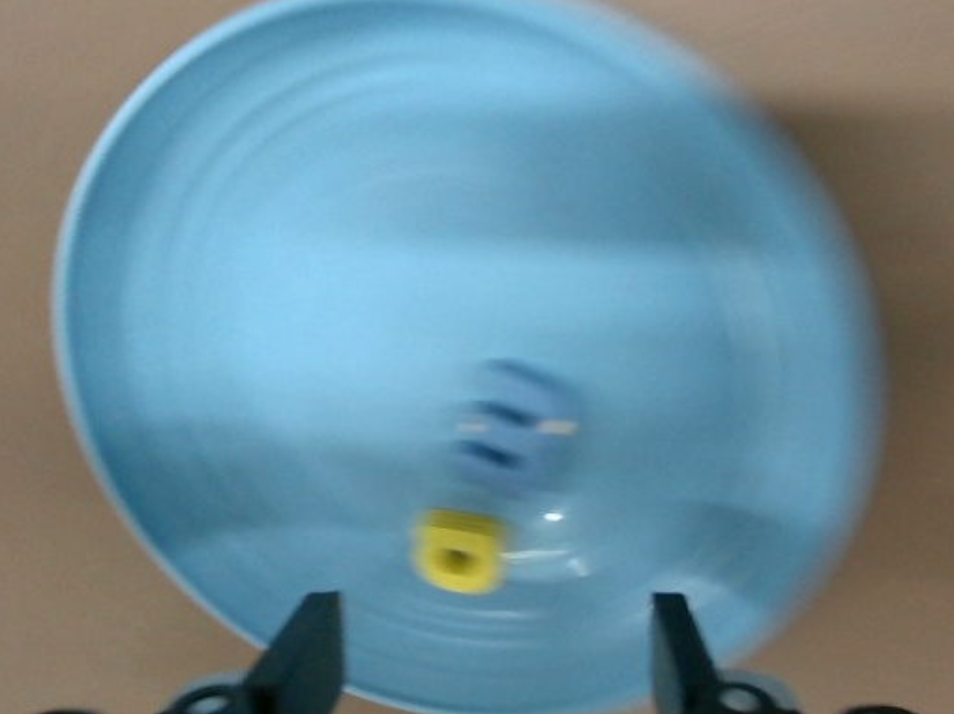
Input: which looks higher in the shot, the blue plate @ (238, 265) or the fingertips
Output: The blue plate @ (238, 265).
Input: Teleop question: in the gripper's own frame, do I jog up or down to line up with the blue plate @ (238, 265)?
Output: Up.
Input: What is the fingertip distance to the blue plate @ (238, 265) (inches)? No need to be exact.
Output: About 4 in.
